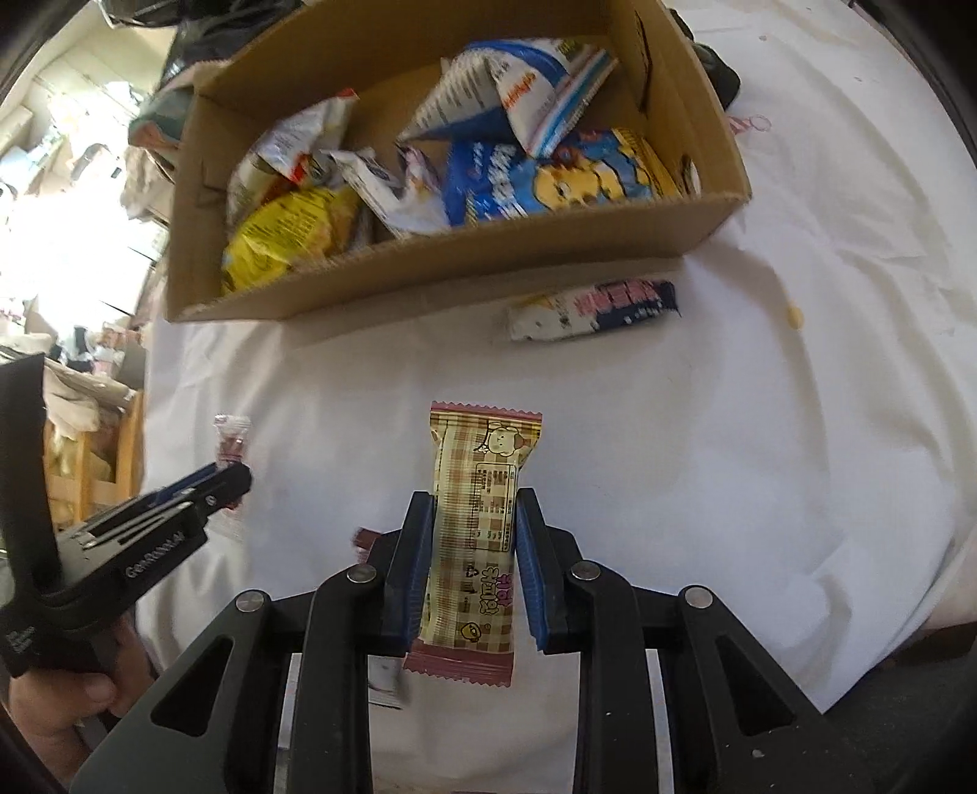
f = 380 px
Is the breadth of the white-and-navy pillow-shaped snack pack smaller than 1 cm? no
Please report the distance between the lens and the white-and-navy pillow-shaped snack pack. Tell me briefly. Roughly 16.1 cm from the viewpoint.
